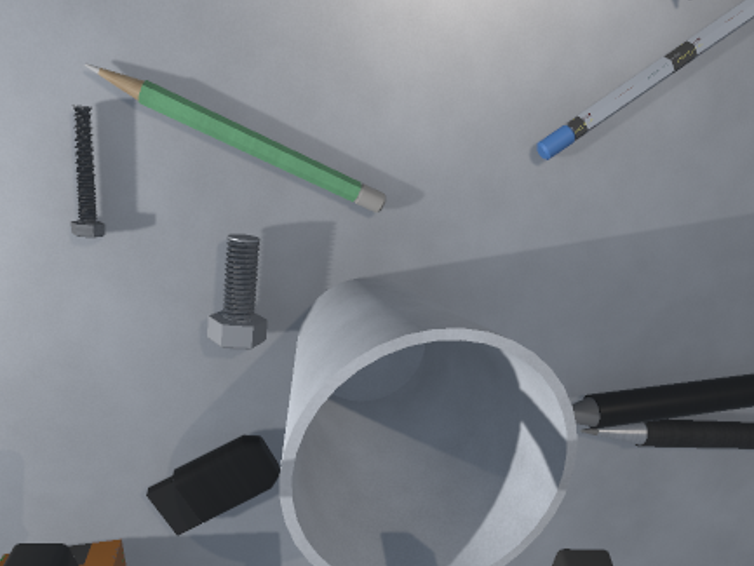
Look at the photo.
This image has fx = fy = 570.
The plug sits 5.1 inches from the gripper's fingertips.
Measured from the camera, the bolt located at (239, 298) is 8.1 inches away.
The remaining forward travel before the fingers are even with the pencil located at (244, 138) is 5.2 inches.
